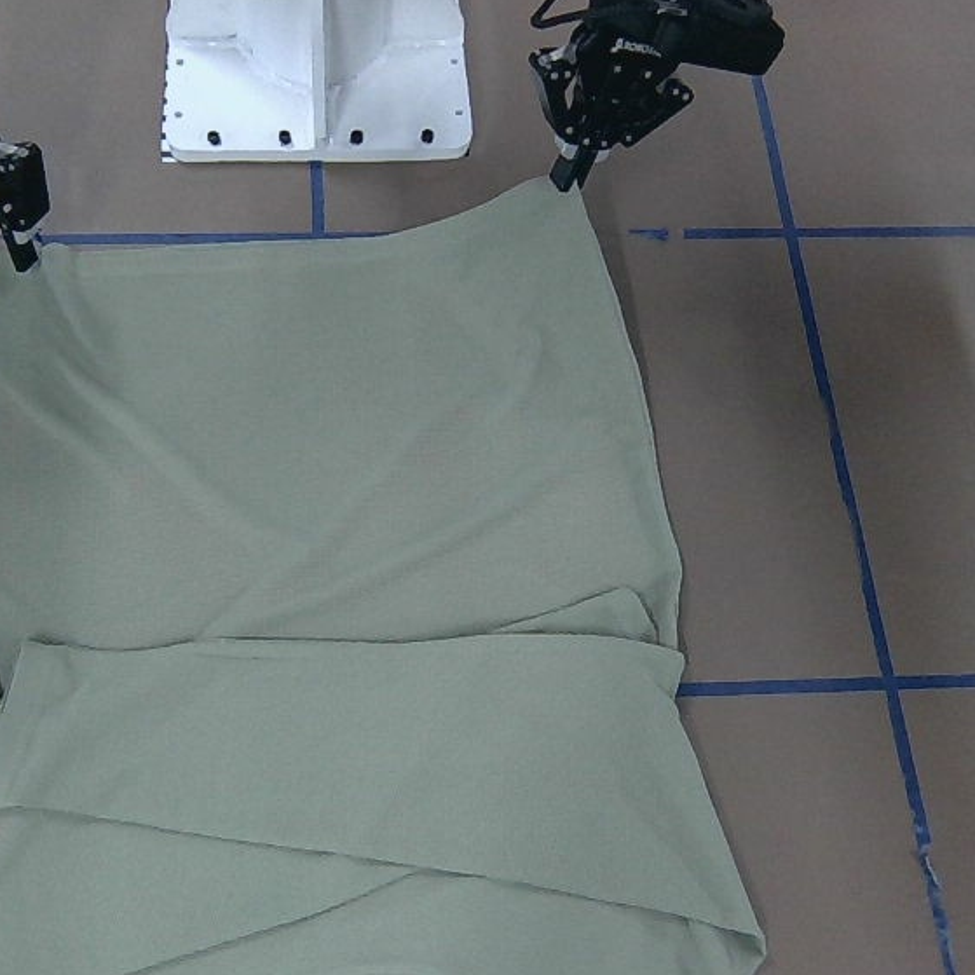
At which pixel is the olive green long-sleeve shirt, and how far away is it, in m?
(334, 794), 0.799 m
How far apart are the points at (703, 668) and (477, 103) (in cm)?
54.0
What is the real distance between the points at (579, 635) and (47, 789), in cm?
36.9
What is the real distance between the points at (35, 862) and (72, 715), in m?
0.10
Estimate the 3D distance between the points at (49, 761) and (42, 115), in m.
0.57
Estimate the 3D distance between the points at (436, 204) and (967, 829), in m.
0.63
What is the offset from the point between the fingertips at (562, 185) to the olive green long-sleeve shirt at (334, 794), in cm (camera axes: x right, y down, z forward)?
-16.4, 43.3, -9.7
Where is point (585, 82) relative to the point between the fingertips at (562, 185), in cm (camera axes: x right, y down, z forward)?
0.6, -4.8, -7.4
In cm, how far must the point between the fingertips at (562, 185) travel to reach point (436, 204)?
15.1
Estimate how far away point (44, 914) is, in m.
0.76
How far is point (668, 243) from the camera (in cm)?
101.2
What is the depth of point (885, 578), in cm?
88.9
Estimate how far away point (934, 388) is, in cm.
96.7
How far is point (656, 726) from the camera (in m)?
0.80
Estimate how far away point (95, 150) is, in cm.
102.3
